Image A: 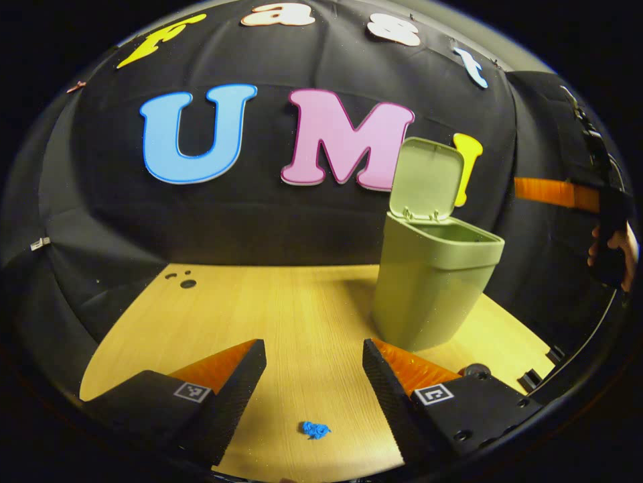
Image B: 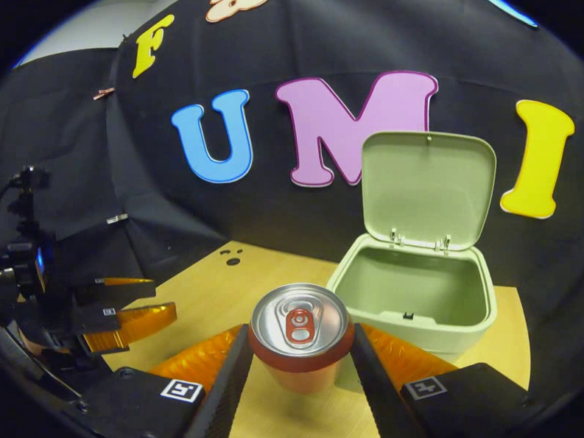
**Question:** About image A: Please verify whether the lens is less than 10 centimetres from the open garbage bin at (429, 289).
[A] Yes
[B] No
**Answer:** B

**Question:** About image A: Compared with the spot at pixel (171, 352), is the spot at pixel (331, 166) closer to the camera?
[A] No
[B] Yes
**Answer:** A

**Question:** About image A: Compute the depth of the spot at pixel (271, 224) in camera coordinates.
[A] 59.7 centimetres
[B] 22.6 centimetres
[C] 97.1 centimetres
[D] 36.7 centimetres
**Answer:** A

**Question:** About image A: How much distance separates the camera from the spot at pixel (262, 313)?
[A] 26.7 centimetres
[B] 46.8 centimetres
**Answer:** B

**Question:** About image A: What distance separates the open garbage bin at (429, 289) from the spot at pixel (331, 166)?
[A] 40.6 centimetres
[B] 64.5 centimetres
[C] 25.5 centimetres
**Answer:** A

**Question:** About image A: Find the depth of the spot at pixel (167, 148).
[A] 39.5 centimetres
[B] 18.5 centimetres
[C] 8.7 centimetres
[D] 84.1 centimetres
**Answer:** A

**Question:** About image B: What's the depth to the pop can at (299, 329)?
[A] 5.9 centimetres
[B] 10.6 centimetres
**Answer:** B

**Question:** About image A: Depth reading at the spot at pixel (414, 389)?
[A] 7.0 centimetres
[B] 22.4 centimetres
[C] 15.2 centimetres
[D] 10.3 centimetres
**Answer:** A

